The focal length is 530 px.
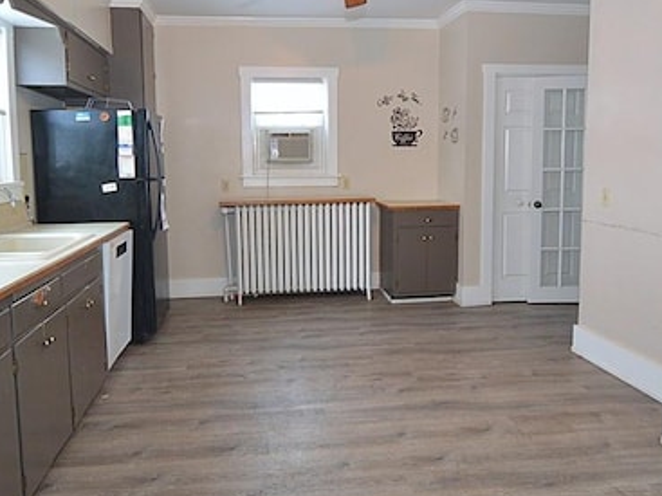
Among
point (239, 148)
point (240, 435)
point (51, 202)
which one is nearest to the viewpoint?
point (240, 435)

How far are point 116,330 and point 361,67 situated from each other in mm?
3292

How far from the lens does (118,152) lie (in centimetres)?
350

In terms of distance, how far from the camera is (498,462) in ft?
7.97

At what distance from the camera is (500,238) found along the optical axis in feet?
15.9

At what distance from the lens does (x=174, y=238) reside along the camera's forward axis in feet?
16.5

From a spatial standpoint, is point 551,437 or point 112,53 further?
point 112,53

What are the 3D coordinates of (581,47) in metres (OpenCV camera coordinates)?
(2.21, -1.78, 4.62)

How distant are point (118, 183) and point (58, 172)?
0.38 meters

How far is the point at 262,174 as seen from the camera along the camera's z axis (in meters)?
5.07

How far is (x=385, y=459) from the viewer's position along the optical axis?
8.04ft

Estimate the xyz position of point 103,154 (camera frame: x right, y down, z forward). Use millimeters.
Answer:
(-1531, -637, 3477)

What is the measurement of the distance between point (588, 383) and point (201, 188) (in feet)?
11.7

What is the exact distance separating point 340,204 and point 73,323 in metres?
2.90

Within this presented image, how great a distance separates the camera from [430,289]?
4937 mm

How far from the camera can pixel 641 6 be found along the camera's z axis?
295 cm

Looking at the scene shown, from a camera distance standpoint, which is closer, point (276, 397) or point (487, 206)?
point (276, 397)

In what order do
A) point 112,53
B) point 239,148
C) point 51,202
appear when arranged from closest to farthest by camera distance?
point 51,202, point 112,53, point 239,148

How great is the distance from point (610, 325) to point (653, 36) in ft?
5.63

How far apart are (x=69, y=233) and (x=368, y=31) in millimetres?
3383

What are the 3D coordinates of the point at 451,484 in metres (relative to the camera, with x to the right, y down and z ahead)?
(0.49, 0.96, 2.27)

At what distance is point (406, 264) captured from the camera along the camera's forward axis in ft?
16.0
